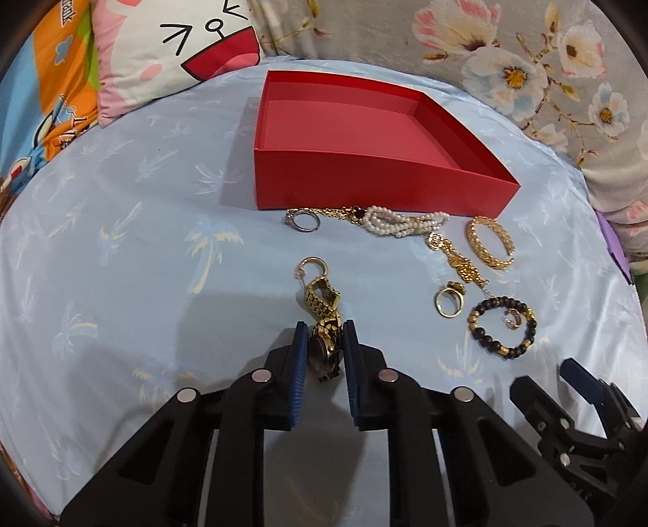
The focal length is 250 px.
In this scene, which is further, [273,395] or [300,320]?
[300,320]

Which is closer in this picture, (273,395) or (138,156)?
(273,395)

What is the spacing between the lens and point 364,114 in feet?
1.000

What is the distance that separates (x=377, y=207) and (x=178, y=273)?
0.144m

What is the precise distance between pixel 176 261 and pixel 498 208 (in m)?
0.281

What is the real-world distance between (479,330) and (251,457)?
0.154 meters

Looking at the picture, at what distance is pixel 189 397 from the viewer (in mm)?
64

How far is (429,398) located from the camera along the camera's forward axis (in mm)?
69

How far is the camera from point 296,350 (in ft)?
0.313

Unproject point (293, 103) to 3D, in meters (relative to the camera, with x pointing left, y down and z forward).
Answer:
(0.043, -0.223, 0.297)

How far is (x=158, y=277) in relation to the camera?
0.132 meters

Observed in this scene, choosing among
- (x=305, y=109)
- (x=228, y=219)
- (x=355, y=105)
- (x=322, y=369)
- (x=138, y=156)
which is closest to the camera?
(x=322, y=369)

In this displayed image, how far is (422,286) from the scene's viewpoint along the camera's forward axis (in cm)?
15.8

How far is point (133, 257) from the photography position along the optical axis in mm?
135

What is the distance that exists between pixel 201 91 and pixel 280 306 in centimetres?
41.2

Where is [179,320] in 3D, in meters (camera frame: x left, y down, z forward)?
(0.081, 0.032, 0.120)

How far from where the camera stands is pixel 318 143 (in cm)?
23.7

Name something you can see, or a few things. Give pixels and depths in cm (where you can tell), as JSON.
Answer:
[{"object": "small gold hoop earring", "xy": [312, 266]}, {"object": "gold watch", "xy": [324, 324], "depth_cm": 12.2}, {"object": "bed sheet", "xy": [121, 243], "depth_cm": 13.9}]
